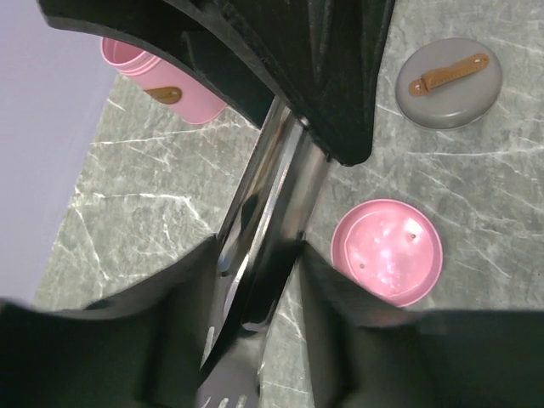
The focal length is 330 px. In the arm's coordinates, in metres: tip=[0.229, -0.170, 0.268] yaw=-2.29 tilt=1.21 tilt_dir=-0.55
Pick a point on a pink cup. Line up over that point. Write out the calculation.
Pink cup: at (153, 72)
Spot straight below the gripper: (257, 245)
Offset right in the picture ~ -0.208 m
Offset up in the picture ~ 0.246 m
Picture right, in the arm's axes = (cos(yaw), sin(yaw)) = (cos(-2.29), sin(-2.29)) = (-0.659, -0.752)
Picture up, in the arm's axes = (-sin(yaw), cos(yaw)) = (0.752, -0.659)
Move = offset right * picture right + offset up * picture up = -0.208 * (-0.659, -0.752) + 0.246 * (0.752, -0.659) = (0.322, -0.006) m
New position = tip + move = (0.229, -0.170) + (0.322, -0.006) = (0.551, -0.176) m
Length of the move = sqrt(0.322**2 + (-0.006)**2) = 0.322 m
Already lined up (within 0.02 m)? 0.322 >= 0.02, so no
